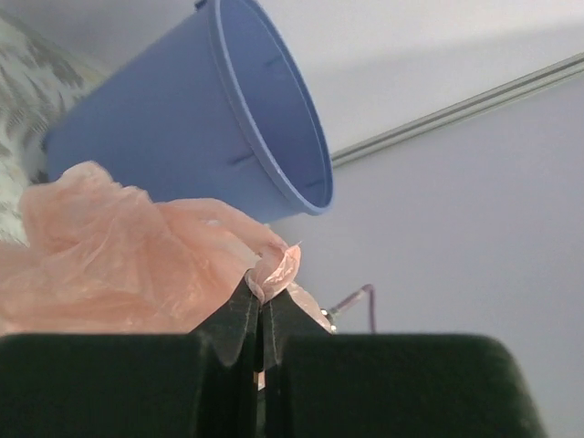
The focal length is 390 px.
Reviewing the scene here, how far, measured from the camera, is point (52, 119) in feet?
1.520

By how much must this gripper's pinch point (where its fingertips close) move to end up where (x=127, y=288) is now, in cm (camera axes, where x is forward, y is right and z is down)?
(4.4, -7.2, 1.5)

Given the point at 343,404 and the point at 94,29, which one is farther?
the point at 94,29

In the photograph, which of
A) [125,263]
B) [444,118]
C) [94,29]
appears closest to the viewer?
[125,263]

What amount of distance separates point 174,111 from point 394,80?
1.797 ft

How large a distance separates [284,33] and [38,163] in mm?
385

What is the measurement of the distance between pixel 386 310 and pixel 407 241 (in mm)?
157

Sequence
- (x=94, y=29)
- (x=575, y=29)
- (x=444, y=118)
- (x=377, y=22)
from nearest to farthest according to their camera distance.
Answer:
(x=94, y=29) → (x=377, y=22) → (x=575, y=29) → (x=444, y=118)

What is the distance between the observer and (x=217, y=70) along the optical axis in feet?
0.982

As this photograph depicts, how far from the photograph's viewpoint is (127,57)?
56.7 cm

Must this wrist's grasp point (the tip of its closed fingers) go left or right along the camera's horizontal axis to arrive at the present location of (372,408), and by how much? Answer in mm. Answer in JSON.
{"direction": "right", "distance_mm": 17}

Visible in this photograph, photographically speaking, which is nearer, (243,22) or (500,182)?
(243,22)

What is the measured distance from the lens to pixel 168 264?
7.55 inches

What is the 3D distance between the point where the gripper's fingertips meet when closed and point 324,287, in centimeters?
79.3

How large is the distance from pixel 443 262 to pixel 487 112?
338 millimetres

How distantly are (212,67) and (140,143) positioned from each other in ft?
0.322

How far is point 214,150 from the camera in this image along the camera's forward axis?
321mm

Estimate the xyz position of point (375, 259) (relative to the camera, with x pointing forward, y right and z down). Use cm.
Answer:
(89.1, 18.5, 9.1)

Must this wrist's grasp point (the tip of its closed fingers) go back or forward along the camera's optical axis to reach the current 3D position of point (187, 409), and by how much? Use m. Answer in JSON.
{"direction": "back", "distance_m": 0.118}

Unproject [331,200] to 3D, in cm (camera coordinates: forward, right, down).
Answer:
(43.8, 4.3, -2.1)

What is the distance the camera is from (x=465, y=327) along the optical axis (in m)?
0.784

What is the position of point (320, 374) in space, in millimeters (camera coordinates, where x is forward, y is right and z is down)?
(32, 2, 13)

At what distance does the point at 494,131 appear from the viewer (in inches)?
33.46

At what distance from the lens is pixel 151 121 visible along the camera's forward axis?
0.336 metres

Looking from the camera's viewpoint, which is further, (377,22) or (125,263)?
(377,22)

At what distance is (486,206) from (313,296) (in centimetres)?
41.9

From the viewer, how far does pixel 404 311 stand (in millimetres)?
839
